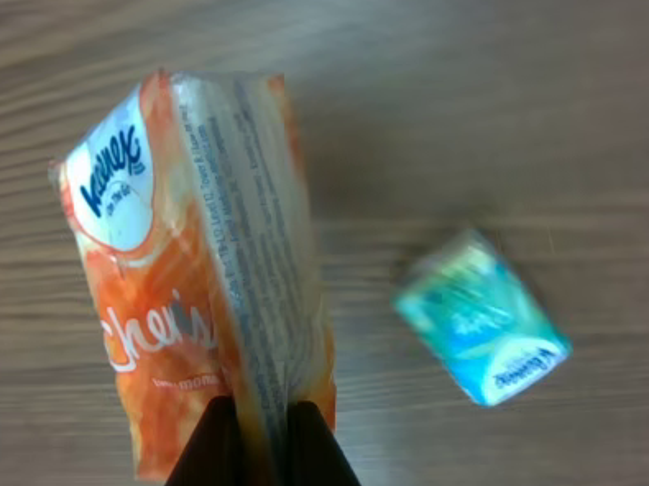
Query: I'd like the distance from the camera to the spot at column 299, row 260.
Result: Roughly 94 mm.
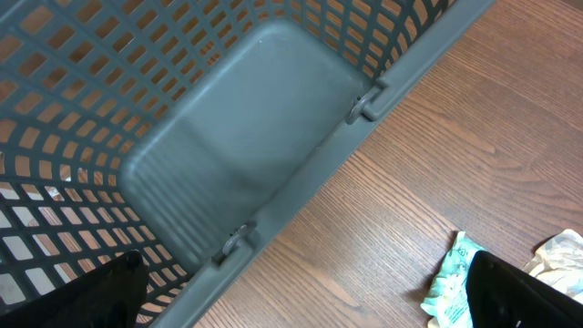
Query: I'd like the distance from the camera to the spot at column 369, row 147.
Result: Roughly 429 mm.
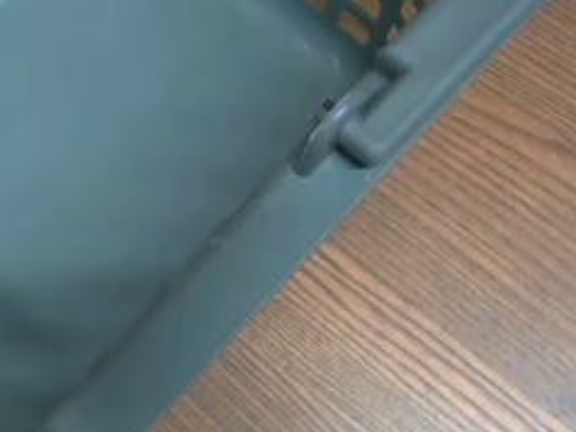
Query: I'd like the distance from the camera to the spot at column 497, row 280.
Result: Roughly 436 mm.
